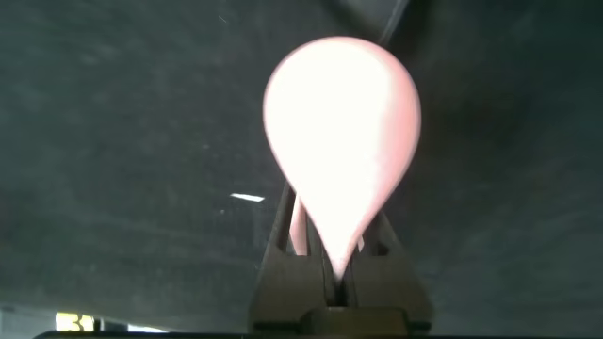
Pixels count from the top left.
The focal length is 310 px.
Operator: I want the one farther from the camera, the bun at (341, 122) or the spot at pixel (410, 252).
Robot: The spot at pixel (410, 252).
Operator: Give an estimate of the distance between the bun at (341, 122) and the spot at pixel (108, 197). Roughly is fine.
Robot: 194mm.
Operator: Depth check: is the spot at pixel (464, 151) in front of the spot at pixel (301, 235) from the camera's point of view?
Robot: No.
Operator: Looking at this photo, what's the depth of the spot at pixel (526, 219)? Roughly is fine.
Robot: 175mm.
